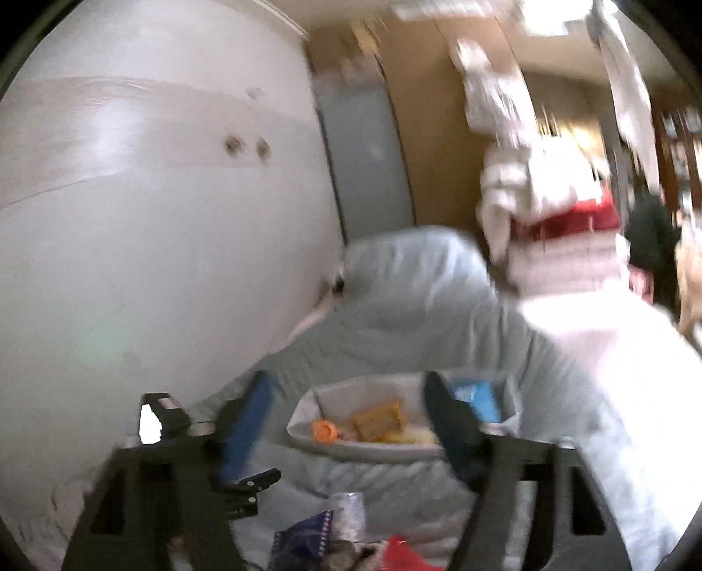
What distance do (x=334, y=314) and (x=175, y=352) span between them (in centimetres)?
38.5

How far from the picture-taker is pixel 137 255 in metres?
0.416

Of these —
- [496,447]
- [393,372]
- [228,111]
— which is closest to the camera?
[496,447]

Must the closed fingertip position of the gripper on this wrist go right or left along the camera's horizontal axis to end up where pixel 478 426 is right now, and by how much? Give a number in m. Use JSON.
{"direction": "right", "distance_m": 0.040}

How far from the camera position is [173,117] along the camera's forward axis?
428 millimetres

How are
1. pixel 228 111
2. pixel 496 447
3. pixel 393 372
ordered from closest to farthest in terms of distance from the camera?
1. pixel 496 447
2. pixel 393 372
3. pixel 228 111

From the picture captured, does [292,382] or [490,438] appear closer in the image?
[490,438]

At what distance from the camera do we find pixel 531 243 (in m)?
0.751

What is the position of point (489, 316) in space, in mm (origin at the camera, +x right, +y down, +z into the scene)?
(288, 44, 501)

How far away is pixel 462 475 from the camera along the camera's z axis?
0.065 metres

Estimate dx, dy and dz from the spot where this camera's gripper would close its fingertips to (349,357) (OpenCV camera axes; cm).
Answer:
(-0.4, 7.7, 35.7)

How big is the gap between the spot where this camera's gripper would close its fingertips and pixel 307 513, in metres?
0.211

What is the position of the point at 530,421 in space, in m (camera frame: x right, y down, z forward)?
(0.259, 0.181, 0.289)

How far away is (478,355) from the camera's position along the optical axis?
0.438m

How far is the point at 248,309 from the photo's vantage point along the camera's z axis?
2.328 ft

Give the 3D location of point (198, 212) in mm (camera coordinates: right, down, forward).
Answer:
(-369, -202, 551)

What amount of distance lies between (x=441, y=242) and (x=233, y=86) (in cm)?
81.8

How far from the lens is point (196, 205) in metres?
0.543

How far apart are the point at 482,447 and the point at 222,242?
2.291 feet

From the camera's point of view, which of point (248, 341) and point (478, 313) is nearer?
point (478, 313)

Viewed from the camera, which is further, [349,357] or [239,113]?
[239,113]

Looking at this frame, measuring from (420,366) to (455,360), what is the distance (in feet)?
0.214

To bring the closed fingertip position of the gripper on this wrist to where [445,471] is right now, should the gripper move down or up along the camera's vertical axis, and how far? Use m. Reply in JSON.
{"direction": "down", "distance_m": 0.149}

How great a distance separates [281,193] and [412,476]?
0.860 metres

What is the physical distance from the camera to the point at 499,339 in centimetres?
44.9

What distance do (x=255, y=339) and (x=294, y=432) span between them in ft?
1.467

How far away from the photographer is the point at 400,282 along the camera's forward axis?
0.655m
